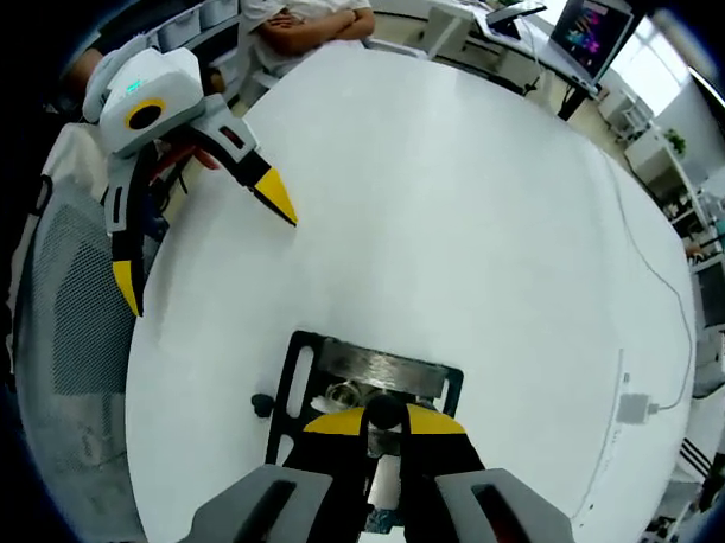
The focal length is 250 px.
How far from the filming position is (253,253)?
0.679 feet

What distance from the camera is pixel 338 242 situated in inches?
8.35

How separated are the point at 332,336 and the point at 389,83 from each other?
35.7cm

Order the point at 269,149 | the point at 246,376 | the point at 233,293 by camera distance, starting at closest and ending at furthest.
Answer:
1. the point at 246,376
2. the point at 233,293
3. the point at 269,149

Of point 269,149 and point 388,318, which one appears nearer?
point 388,318

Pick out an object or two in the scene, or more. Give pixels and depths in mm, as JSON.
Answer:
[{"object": "dark stopper", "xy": [383, 414], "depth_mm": 110}]

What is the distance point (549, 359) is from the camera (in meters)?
0.184

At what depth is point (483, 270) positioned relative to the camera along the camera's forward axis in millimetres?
210

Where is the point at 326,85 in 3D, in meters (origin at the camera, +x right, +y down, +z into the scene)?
(-0.056, -0.272, 0.293)

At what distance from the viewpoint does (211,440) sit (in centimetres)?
15.2

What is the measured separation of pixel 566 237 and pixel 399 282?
223mm

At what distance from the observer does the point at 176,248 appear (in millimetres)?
207

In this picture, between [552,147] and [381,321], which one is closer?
[381,321]

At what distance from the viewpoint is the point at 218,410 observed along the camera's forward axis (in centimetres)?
16.2

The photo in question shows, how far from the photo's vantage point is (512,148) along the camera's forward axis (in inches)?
10.59

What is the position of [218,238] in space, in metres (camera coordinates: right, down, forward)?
(-0.136, -0.033, 0.211)

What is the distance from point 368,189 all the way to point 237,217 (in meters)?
0.128

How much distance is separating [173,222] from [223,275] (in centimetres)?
10.5
